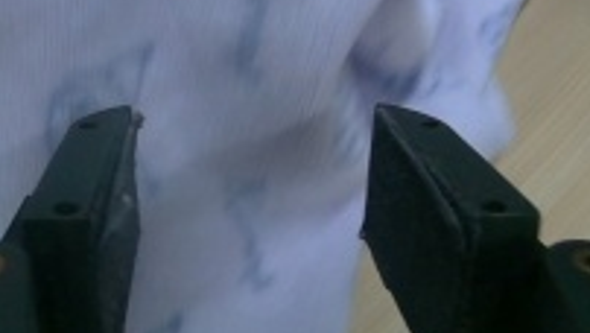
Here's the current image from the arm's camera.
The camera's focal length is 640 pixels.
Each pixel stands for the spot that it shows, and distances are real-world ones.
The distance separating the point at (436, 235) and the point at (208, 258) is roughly 7.5 cm.
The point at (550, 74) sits 24.6 cm from the camera.
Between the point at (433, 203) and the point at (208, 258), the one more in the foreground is the point at (433, 203).
